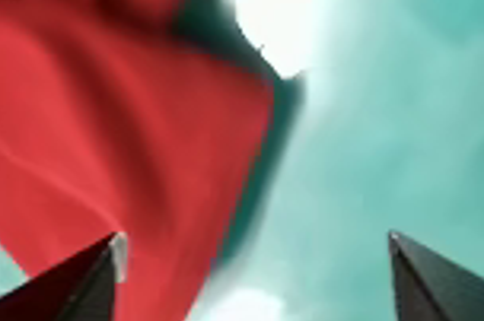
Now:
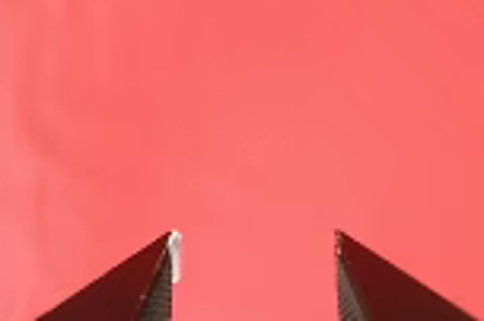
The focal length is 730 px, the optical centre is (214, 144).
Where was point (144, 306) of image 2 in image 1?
on the gripper
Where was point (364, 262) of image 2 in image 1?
on the gripper
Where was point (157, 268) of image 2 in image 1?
on the gripper
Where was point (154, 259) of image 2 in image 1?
on the gripper
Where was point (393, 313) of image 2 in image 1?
on the gripper
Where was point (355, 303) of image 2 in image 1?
on the gripper
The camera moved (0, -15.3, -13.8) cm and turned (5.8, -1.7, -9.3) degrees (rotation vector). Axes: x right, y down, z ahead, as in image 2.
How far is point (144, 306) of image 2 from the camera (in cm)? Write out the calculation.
Match in image 1: it moves with the camera, so can't triangulate
Depth by eye ≈ 13.5 cm
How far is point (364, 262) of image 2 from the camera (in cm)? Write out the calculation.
Match in image 1: it moves with the camera, so can't triangulate
Depth by eye ≈ 14.6 cm
